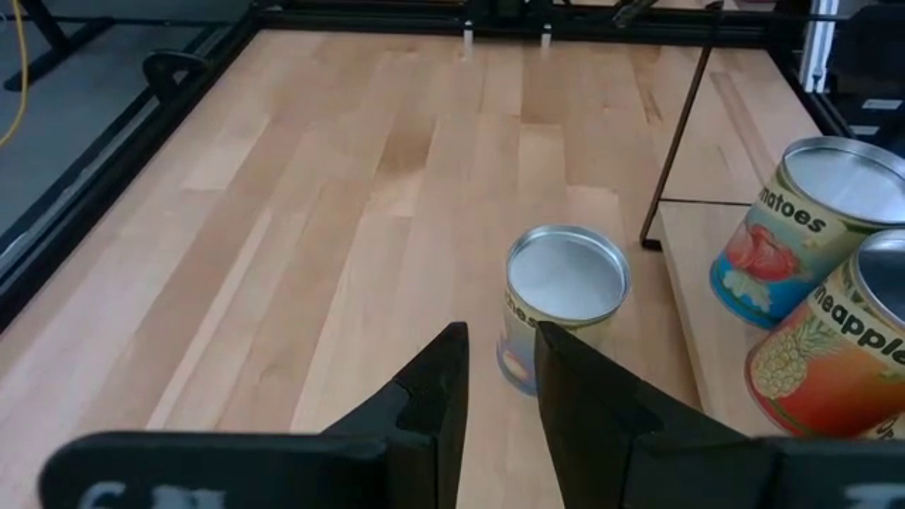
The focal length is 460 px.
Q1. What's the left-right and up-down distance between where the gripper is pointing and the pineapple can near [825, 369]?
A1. 16.1 cm right and 6.5 cm down

